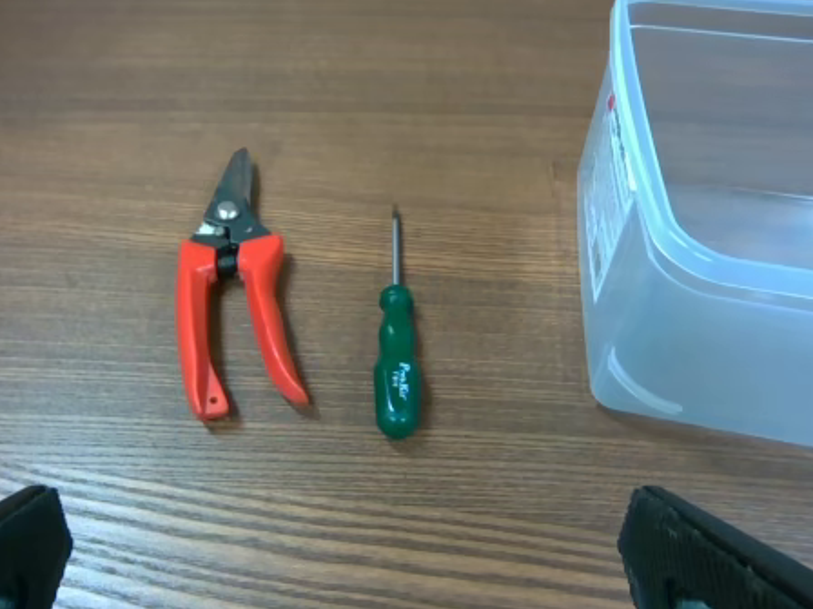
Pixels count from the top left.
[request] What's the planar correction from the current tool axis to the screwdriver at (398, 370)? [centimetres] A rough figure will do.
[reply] 2 cm to the right / 5 cm down
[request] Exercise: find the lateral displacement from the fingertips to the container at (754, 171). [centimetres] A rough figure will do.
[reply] 22 cm to the right
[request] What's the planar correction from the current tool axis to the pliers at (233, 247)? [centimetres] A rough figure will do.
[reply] 6 cm to the left / 3 cm down
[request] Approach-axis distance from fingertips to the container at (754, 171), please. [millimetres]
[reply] about 247 mm
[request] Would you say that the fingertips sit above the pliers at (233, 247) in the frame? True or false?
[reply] false
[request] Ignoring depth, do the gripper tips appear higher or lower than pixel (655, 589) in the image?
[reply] higher
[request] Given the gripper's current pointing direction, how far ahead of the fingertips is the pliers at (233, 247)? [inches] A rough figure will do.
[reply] about 8 in
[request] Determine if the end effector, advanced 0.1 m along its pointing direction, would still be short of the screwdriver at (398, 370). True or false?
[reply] true
